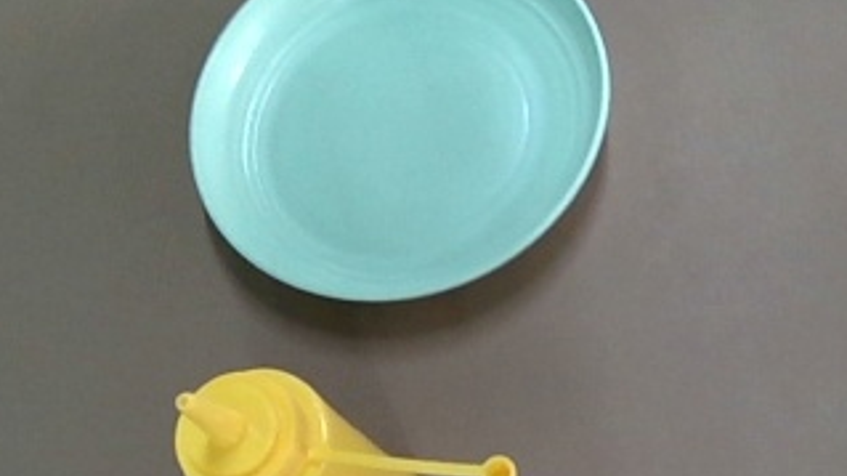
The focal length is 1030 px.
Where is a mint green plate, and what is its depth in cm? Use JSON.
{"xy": [402, 110], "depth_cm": 49.6}
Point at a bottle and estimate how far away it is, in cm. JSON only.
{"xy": [253, 432], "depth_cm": 29.9}
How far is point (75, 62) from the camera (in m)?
0.537
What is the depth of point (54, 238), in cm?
50.6
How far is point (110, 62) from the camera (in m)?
0.534
